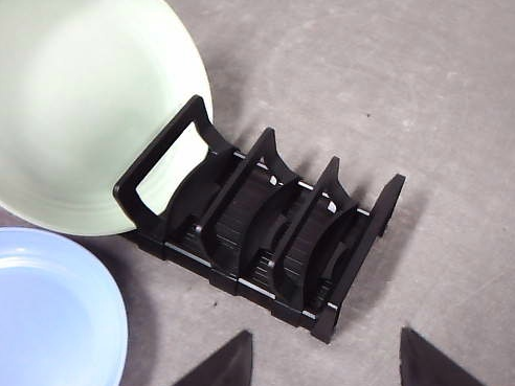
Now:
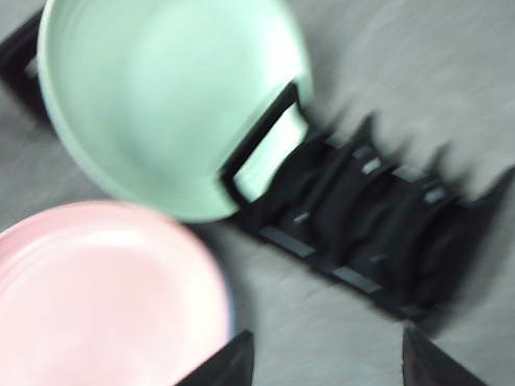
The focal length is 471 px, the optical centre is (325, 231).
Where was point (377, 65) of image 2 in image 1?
[282, 85]
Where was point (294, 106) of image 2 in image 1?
[195, 122]
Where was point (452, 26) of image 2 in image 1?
[352, 51]
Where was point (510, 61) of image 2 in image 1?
[403, 83]
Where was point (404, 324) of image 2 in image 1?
[306, 328]
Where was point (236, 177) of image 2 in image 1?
[136, 192]
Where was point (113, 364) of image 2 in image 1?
[9, 384]
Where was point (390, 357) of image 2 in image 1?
[293, 360]
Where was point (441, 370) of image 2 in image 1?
on the gripper
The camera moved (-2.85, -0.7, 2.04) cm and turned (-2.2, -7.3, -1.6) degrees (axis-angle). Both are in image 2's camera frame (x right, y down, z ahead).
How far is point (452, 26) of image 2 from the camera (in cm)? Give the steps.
Match in image 1: (352, 51)
Lens distortion: small
With the camera's turn undone = (352, 51) rotated by (2.2, 7.3, 1.6) degrees = (419, 28)
Shift in x = 419 - 452 = -33 px
Pixels from centre = 419 - 325 = 94 px
Depth = (focal length * move right - pixels from centre * move ahead) / shift = (471 * (-2.85) - 94 * 2.04) / (-33) = (-1342.35 - 191.76) / (-33) = -1534.11 / (-33) = 46.5 cm
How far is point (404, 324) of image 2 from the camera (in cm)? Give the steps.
Match in image 1: (306, 328)
Lens distortion: small
With the camera's turn undone = (306, 328) rotated by (2.2, 7.3, 1.6) degrees = (364, 310)
Shift in x = 364 - 404 = -40 px
Pixels from centre = 364 - 325 = 39 px
Depth = (focal length * move right - pixels from centre * move ahead) / shift = (471 * (-2.85) - 39 * 2.04) / (-40) = (-1342.35 - 79.56) / (-40) = -1421.91 / (-40) = 35.5 cm
